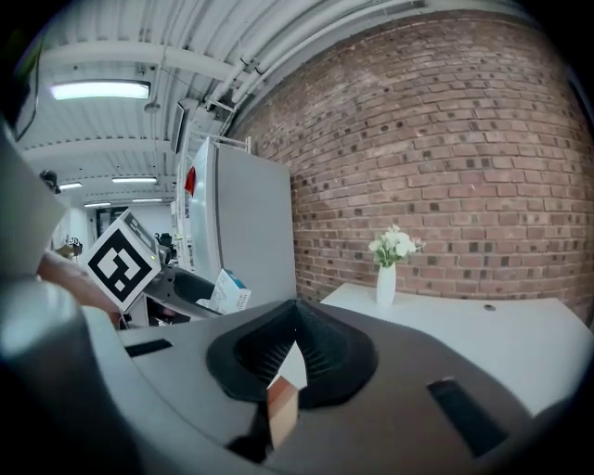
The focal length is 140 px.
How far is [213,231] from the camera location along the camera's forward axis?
1.764 ft

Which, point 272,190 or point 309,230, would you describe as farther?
point 309,230

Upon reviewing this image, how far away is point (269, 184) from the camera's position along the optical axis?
775 mm

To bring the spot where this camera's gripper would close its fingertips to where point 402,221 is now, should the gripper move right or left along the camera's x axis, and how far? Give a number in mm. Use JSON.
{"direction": "right", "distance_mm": 479}

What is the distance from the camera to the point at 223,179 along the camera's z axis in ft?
1.849

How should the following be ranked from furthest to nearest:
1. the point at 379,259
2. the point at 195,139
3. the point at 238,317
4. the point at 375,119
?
the point at 195,139
the point at 375,119
the point at 379,259
the point at 238,317

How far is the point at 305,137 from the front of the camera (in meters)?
0.858

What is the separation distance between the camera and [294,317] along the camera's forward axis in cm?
9.8

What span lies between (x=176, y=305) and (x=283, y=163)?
1.111m

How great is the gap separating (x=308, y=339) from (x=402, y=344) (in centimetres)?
6.1

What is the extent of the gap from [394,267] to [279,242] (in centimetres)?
61.7

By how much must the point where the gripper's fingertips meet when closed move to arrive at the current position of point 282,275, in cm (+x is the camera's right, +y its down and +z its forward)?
(-9.6, 20.1, 76.1)

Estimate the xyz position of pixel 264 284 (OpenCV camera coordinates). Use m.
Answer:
(-0.195, 0.276, 0.749)

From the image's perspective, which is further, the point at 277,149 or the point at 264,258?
the point at 277,149

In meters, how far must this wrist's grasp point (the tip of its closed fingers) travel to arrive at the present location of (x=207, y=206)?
0.577

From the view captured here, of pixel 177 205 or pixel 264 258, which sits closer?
pixel 264 258

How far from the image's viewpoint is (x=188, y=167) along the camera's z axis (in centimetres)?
86.6

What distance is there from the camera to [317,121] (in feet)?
2.555

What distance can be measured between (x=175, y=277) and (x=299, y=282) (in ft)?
3.067

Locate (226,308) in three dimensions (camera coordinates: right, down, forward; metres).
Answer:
(-0.102, 0.105, 0.174)

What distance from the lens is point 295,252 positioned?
1.028 m

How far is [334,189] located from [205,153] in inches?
26.69

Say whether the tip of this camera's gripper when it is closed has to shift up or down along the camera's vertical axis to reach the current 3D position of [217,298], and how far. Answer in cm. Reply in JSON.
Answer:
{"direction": "down", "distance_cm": 4.9}

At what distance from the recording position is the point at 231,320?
7.0 cm

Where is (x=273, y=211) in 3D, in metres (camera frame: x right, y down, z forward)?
(-0.149, -0.135, 0.804)

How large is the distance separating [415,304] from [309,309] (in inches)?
25.55

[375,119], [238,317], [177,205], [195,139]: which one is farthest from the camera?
[177,205]
